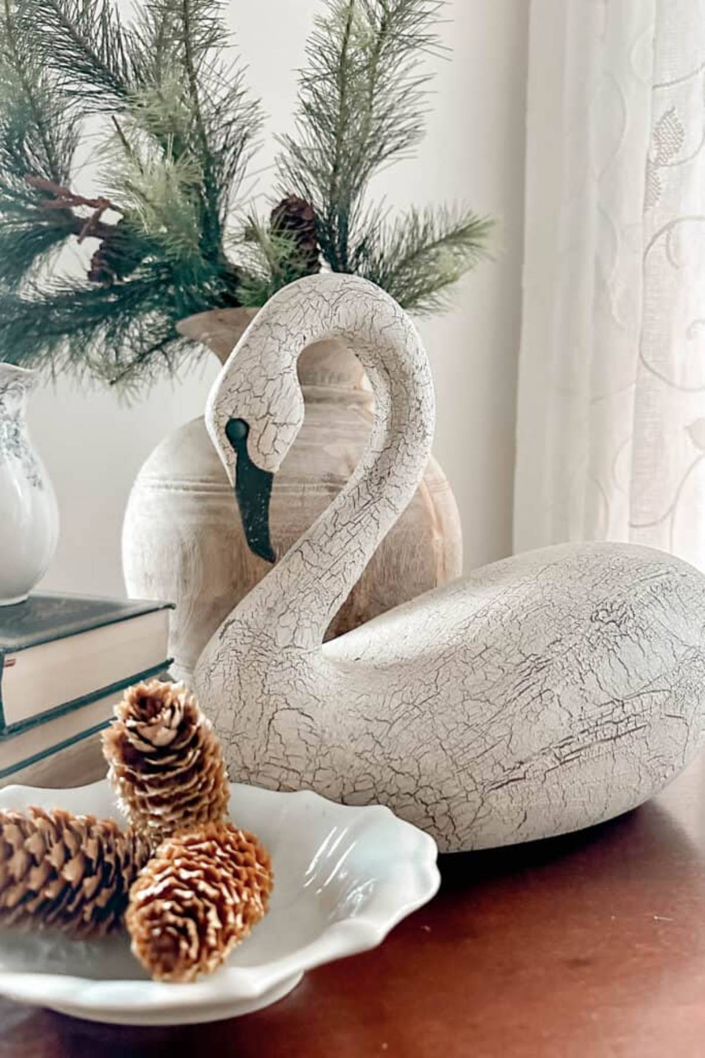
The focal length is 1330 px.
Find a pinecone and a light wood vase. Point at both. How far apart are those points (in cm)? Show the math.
Pinecone: pixel (198, 900), depth ≈ 53.5 cm
Light wood vase: pixel (306, 480), depth ≈ 85.0 cm
Offset in the image plane ≈ 18.3 cm
Depth offset = 85.0 - 53.5 = 31.5 cm
Straight-line distance = √(offset in the image plane² + depth offset²) = √(18.3² + 31.5²) = 36.4 cm
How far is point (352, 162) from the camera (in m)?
0.937
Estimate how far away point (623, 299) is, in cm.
116.3
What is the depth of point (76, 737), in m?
0.765
